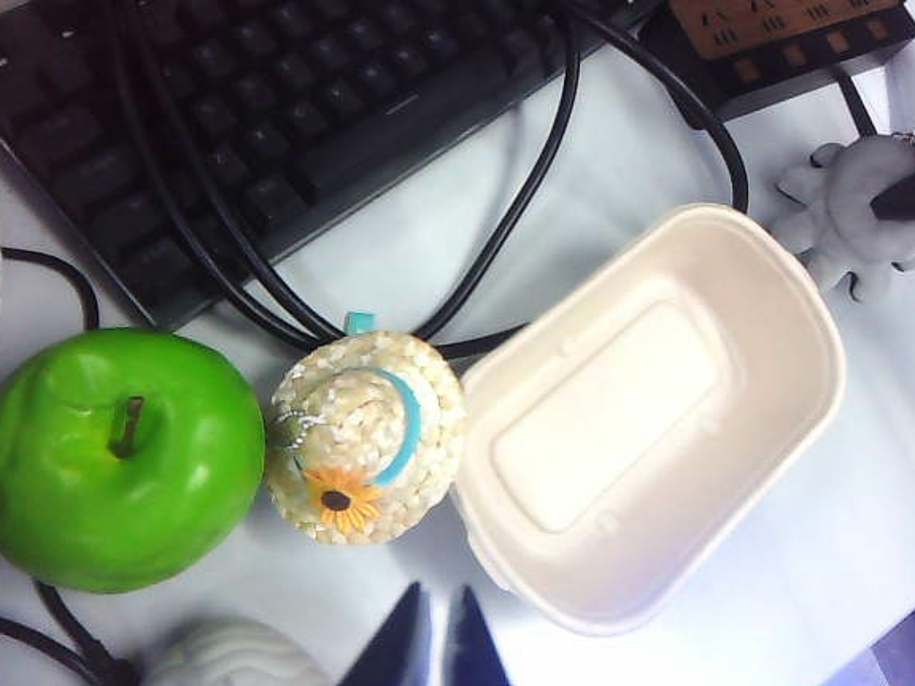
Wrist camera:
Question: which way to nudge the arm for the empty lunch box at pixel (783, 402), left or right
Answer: Right!

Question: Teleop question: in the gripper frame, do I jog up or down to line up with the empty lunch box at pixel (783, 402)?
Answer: Shift down.

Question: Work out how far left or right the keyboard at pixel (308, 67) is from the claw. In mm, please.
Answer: From here, 77 millimeters to the left.

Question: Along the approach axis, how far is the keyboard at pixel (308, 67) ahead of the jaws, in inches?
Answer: About 9.6 inches along the axis.

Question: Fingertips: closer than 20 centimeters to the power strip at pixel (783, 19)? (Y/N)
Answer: N

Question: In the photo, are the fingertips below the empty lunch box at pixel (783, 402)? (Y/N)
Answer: Y.

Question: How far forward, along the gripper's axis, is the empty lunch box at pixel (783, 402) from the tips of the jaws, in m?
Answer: Approx. 0.230 meters.

